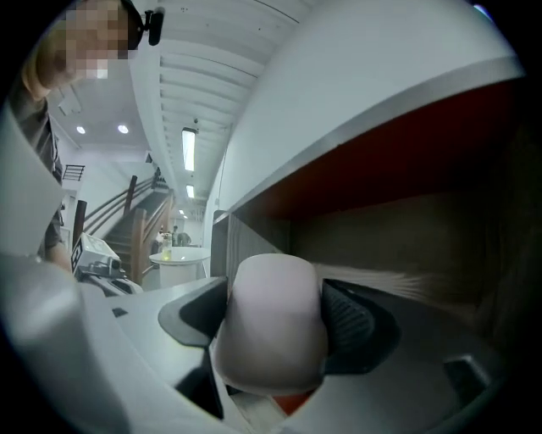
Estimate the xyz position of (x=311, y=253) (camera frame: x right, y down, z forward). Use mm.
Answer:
(70, 66, 224)

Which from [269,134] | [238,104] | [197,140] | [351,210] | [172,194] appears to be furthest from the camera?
[172,194]

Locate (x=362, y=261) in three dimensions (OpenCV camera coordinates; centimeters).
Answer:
(11.8, 5.9, 14.5)

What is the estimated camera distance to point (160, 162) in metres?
2.214

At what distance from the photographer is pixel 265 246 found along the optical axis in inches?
9.59

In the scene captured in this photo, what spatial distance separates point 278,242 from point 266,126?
56.7 cm

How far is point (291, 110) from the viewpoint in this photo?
37.5 centimetres

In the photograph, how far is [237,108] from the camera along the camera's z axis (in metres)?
1.411

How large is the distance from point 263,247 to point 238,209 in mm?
94

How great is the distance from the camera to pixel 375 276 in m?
0.125

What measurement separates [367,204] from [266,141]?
513 mm

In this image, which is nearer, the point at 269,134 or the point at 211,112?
the point at 269,134

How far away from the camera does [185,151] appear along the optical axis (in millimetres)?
1691

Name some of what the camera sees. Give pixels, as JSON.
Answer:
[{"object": "pale off-white ceramic cup", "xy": [275, 344]}]

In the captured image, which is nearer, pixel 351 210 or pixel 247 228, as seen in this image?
pixel 351 210

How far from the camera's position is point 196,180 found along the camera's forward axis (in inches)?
137.25

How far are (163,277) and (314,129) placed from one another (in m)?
1.158

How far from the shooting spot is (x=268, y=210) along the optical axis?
0.191 meters
